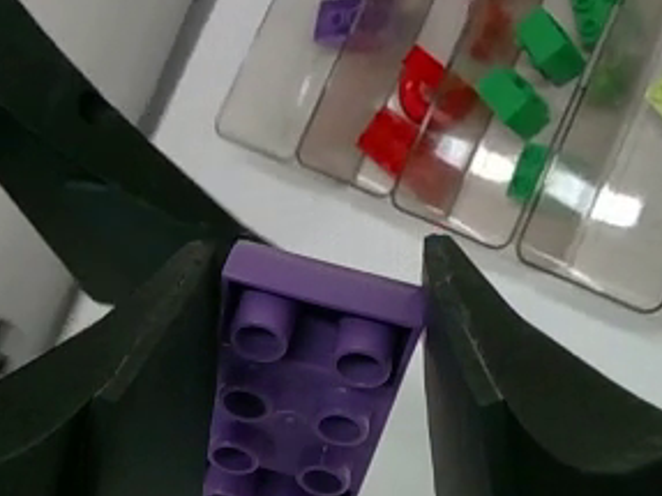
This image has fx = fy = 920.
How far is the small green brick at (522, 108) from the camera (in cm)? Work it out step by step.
True size ≈ 4.3 cm
Edges: (488, 74), (542, 128)
Size in pixels = √((542 − 488)² + (128 − 74)²) = 76 px
Depth = focal length × true size / size in pixels = 920 × 4.3 / 76 = 52.1 cm
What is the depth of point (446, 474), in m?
0.102
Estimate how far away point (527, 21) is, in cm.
51.2
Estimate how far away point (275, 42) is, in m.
0.613
